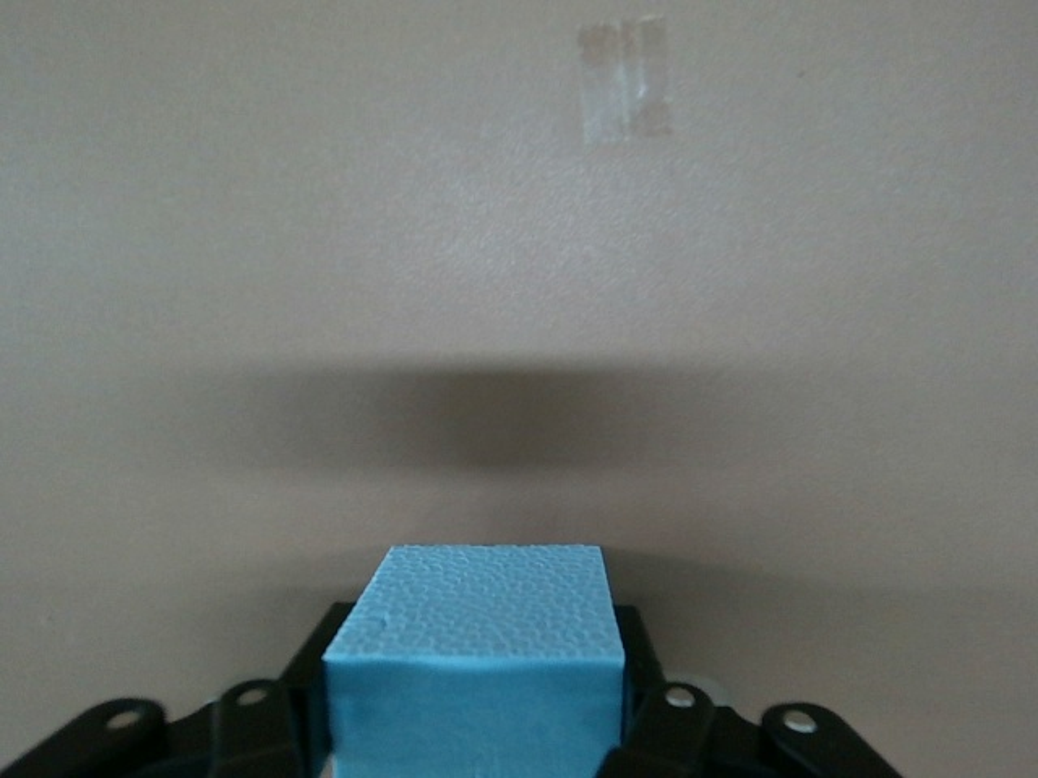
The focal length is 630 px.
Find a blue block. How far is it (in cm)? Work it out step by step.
Position in the image: (474, 663)
Opposite edges: (325, 662), (623, 662)
Apparent size = 623 − 325 = 298 px
Real size ≈ 5.9 cm
Depth = focal length × real size ÷ apparent size = 630 × 5.9 ÷ 298 = 12.5 cm
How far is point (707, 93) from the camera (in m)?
0.160
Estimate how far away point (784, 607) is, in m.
0.179
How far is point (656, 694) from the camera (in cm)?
11.4
